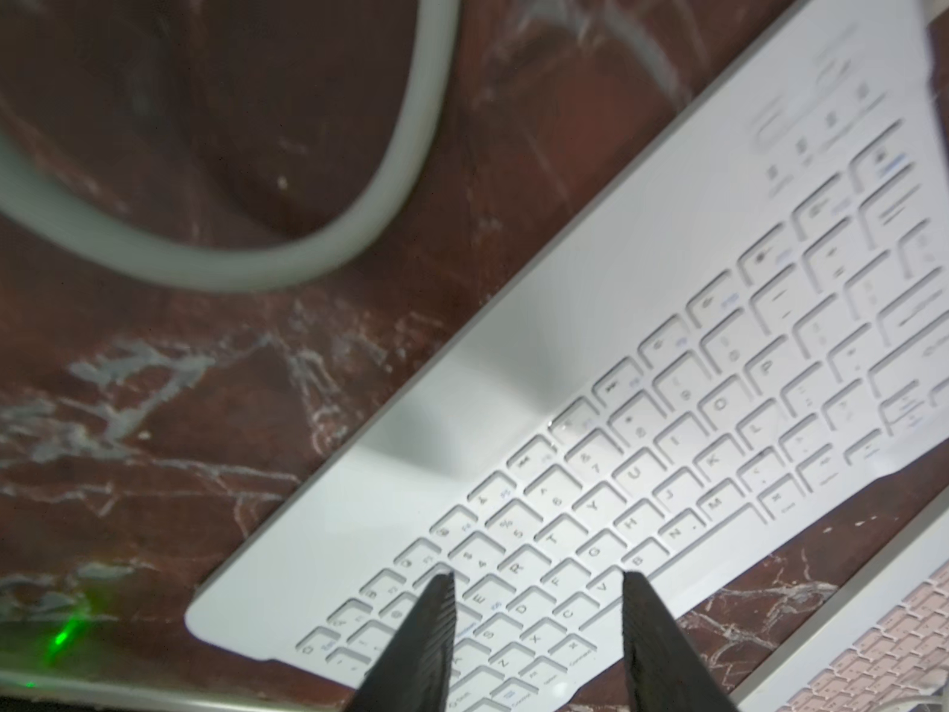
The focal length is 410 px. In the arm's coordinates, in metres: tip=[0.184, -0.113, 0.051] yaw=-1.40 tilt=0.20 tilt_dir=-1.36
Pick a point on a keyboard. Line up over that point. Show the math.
Keyboard: at (732, 350)
Where the gripper would land: (513, 485)
Gap right in the image ≈ 0.065 m
Gap up in the image ≈ 0.036 m
Image right, in the arm's axes = (cos(yaw), sin(yaw)) = (cos(-1.40), sin(-1.40)) = (0.170, -0.985)
Image up, in the arm's axes = (-sin(yaw), cos(yaw)) = (0.985, 0.170)
Move = gap right * image right + gap up * image up = 0.065 * (0.170, -0.985) + 0.036 * (0.985, 0.170) = (0.047, -0.058) m
Goal = tip + move = (0.184, -0.113) + (0.047, -0.058) = (0.231, -0.171) m
Length of the move = sqrt(0.047^2 + (-0.058)^2) = 0.075 m
Lined up to begin with (within 0.02 m)? 0.075 >= 0.02, so no
